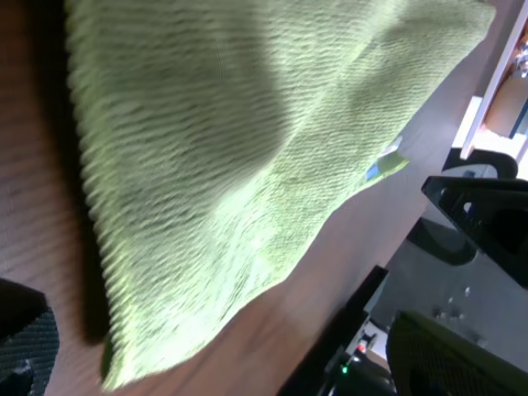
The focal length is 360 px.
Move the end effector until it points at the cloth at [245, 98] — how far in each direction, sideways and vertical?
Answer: Right: 0.9 cm and up: 5.2 cm
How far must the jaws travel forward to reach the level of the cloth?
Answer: 3.9 cm
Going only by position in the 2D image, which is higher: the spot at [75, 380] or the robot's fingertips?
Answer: The robot's fingertips
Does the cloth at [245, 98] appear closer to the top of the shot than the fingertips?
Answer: Yes
